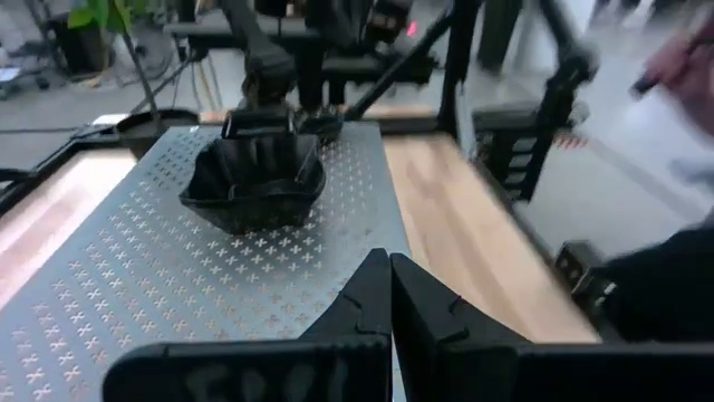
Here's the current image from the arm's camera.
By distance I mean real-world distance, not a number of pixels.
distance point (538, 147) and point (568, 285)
Around 17.3 inches, point to point.
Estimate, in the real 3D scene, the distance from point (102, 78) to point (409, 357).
Best guess: 174.3 inches.
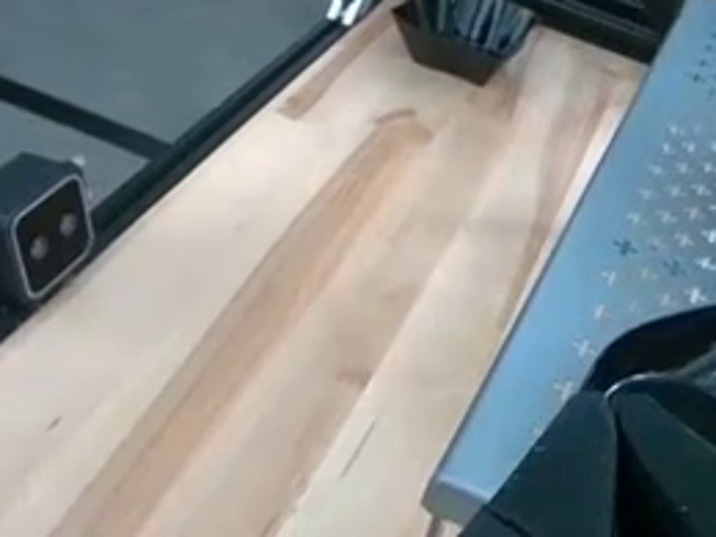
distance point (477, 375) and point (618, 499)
Around 13.6 inches, point to point.
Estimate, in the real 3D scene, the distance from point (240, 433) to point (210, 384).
Best guess: 1.1 inches.
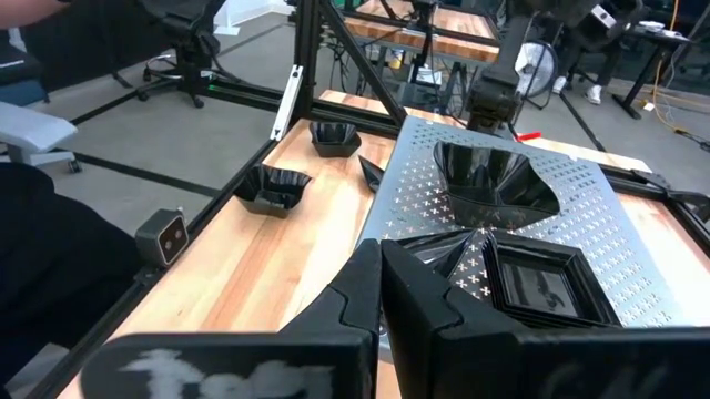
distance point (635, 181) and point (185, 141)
Around 89.9 inches, point to point.
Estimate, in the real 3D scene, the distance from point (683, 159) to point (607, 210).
Best guess: 148.7 inches.
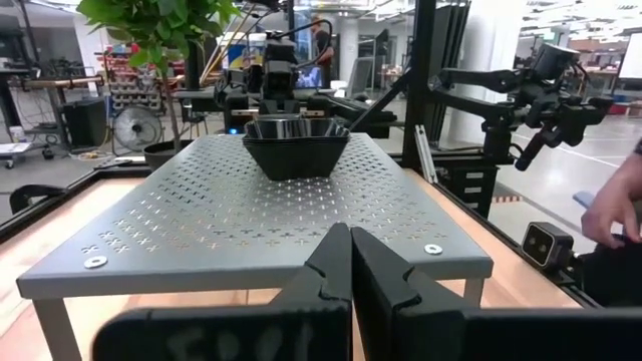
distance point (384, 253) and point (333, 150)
Around 7.8 inches, point to point.
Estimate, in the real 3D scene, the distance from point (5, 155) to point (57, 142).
Best guess: 18.5 inches.
